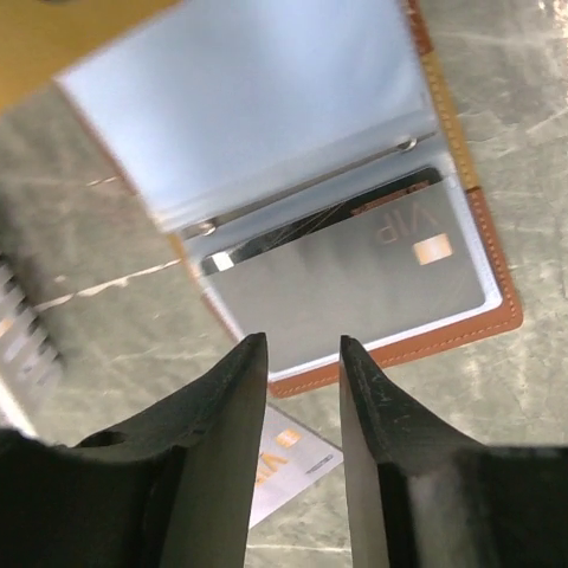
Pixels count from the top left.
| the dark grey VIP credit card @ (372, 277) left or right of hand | right |
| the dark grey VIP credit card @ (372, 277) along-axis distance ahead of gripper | 1.5 inches |
